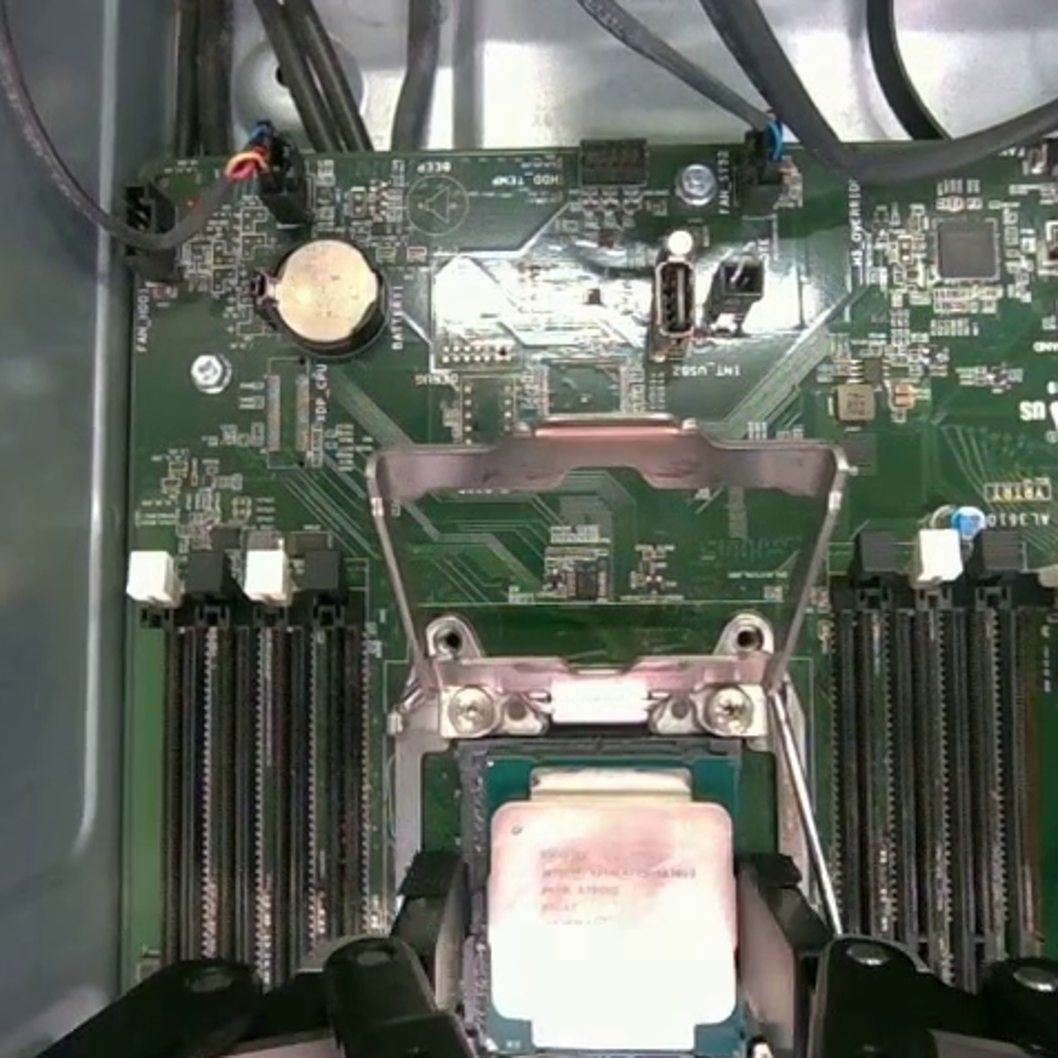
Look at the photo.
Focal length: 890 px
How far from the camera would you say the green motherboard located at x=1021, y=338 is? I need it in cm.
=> 17 centimeters
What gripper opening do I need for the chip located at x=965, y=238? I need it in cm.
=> 1 centimeter
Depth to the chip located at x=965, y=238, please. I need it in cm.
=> 17 centimeters
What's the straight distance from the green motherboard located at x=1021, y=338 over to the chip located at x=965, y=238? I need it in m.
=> 0.02 meters
